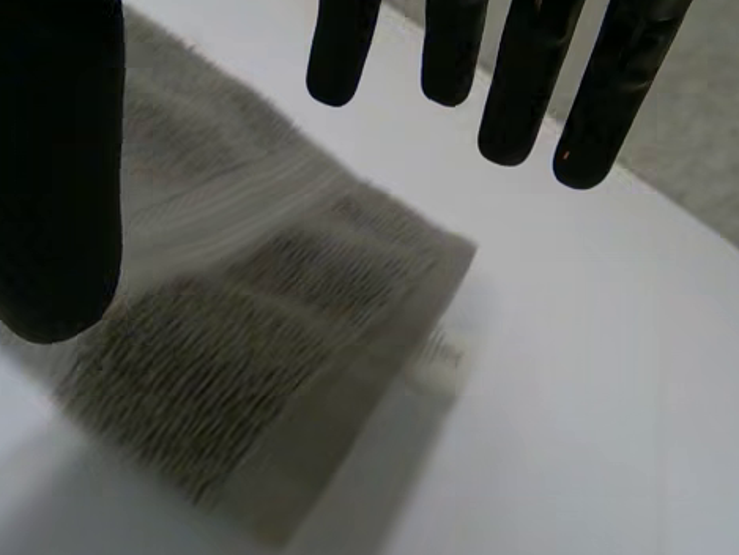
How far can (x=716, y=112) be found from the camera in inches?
22.97

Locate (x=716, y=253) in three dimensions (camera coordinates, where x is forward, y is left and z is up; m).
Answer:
(0.579, -0.319, 0.023)

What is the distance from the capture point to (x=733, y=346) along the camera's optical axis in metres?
0.451

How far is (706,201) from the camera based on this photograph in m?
0.620

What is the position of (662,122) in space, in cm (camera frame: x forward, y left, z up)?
(60.4, -28.3, 15.0)

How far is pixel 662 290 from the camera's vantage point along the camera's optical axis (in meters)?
0.457

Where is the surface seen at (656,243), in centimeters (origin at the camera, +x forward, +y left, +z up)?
(52.0, -23.7, 2.8)

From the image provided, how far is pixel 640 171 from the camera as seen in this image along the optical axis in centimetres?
62.9

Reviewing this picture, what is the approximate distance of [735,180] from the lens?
1.978ft

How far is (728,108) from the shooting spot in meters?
0.578

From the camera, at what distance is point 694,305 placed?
467 millimetres

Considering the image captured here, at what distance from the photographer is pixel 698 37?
0.562 metres
